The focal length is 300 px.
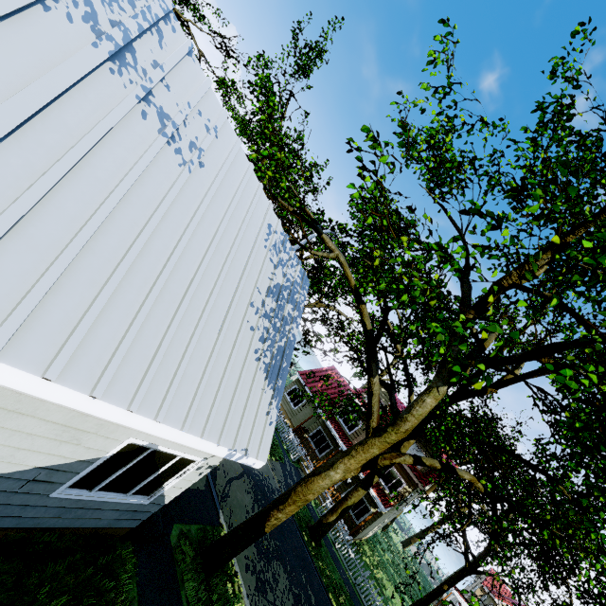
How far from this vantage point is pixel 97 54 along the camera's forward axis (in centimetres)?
318

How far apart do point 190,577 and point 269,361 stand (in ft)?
17.9

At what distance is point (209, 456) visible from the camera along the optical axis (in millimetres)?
6047

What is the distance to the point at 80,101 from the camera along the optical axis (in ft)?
10.1

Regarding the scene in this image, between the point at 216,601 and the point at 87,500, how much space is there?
199 inches

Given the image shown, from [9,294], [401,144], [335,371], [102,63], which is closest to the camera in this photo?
[9,294]

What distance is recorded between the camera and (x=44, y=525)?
15.6 feet

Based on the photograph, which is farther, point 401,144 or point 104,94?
point 401,144

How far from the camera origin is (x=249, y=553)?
10148 millimetres

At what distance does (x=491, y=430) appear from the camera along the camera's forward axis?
17.6m

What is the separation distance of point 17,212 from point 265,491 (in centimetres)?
1537

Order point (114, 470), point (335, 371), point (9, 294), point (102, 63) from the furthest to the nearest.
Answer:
point (335, 371)
point (114, 470)
point (102, 63)
point (9, 294)

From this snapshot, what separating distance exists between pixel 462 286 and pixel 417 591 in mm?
37797

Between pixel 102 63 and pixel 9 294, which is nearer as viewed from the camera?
pixel 9 294

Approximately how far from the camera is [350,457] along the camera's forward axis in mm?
7664

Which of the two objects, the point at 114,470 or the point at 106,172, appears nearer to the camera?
the point at 106,172

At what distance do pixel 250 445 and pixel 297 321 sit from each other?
3.30 meters

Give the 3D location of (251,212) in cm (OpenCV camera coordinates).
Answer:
(-101, -177, 592)

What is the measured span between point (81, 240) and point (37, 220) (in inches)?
14.6

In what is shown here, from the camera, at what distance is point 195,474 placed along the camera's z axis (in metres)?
6.20

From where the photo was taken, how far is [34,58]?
107 inches

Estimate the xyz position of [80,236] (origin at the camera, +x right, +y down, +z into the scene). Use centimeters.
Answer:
(-220, -66, 300)

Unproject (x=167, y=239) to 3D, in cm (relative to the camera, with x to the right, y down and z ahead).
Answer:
(-182, -86, 406)
